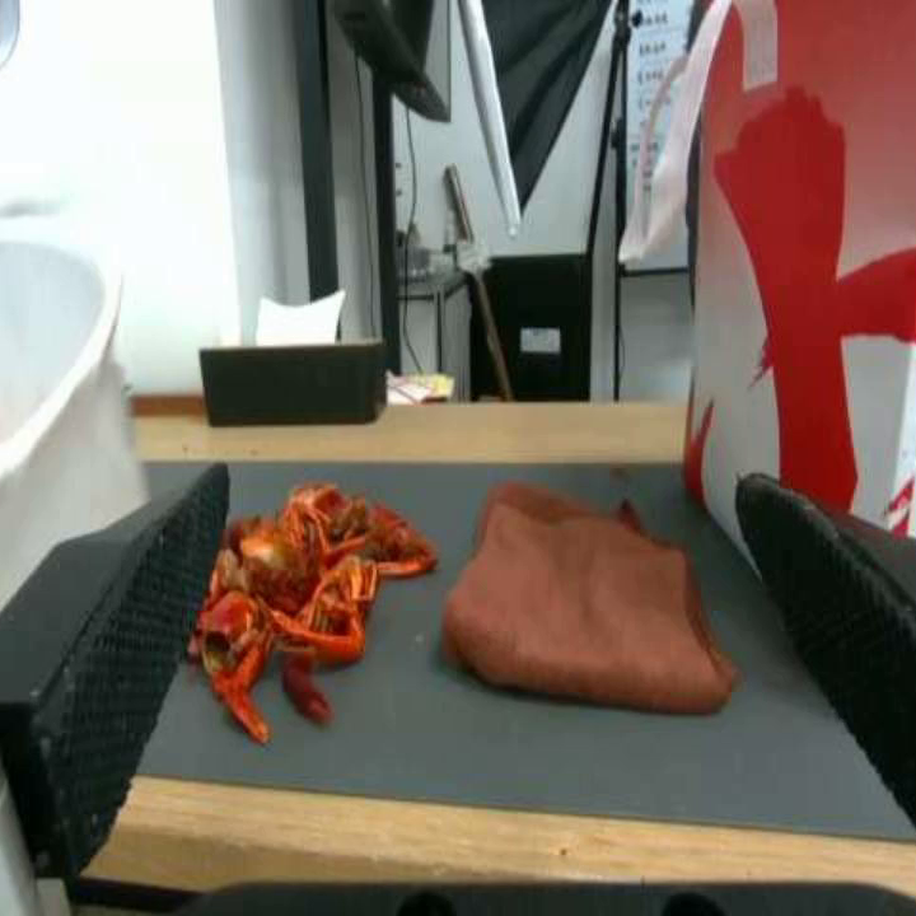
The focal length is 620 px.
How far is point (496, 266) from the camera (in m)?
2.84
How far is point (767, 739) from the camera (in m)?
0.28
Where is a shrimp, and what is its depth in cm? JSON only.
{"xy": [307, 584], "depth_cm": 38.7}
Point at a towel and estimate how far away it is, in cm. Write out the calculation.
Location: (579, 599)
Edges: (459, 577), (707, 618)
Span in pixels = √((707 - 459)² + (618 - 577)²) = 251 px
True span ≈ 14.0 cm
Distance from the camera = focal length × true span / span in pixels = 620 × 14.0 / 251 = 34.6 cm
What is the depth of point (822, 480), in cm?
29.8
